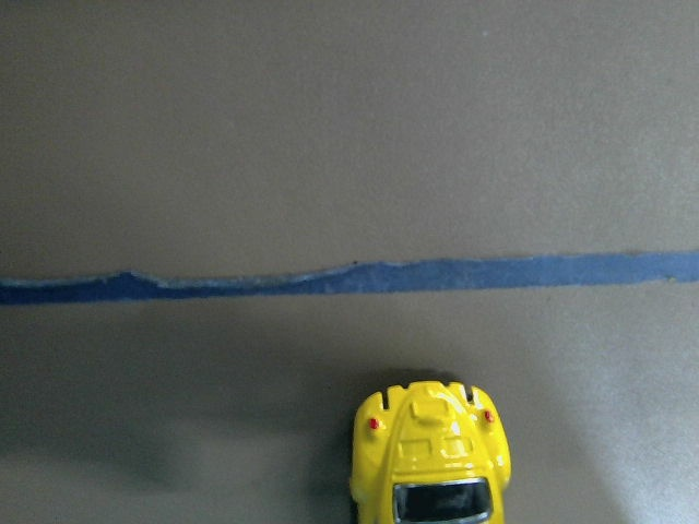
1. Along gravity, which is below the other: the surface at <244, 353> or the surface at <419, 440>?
the surface at <244, 353>
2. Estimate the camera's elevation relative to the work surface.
approx. 5 in
